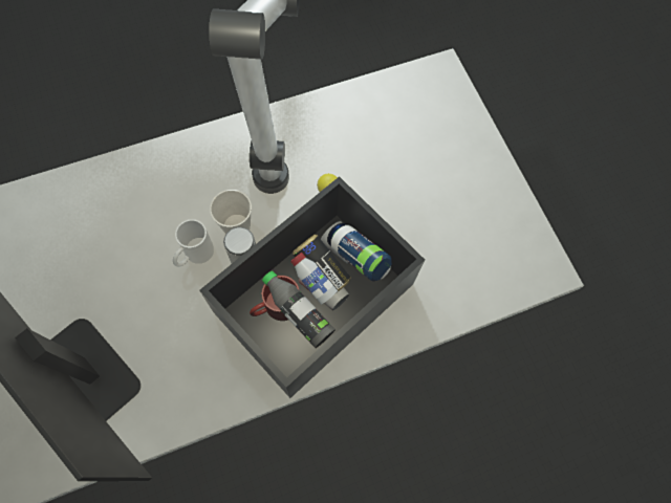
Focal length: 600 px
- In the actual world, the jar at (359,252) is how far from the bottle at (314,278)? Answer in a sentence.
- The segment joining the jar at (359,252) and the bottle at (314,278) has a length of 0.4 feet.
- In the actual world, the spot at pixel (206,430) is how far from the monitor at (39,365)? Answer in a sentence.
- The segment joining the spot at pixel (206,430) and the monitor at (39,365) has a length of 1.2 feet.
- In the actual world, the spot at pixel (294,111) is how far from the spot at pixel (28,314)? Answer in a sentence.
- The segment joining the spot at pixel (294,111) and the spot at pixel (28,314) has a length of 2.6 feet.
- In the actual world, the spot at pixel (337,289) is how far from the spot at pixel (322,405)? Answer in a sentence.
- The segment joining the spot at pixel (337,289) and the spot at pixel (322,405) has a length of 2.6 feet.
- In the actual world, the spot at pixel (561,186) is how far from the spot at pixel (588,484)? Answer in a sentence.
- The segment joining the spot at pixel (561,186) and the spot at pixel (588,484) has a length of 3.4 feet.
